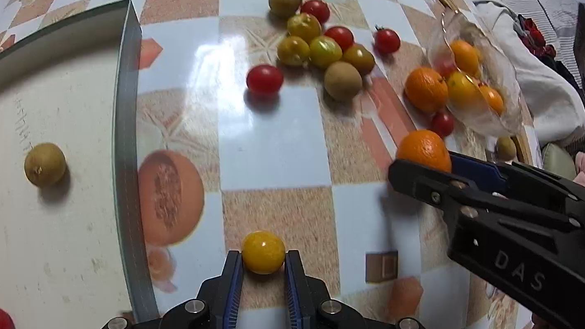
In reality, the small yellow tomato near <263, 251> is 2 cm wide.
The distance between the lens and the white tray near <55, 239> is 11 cm.
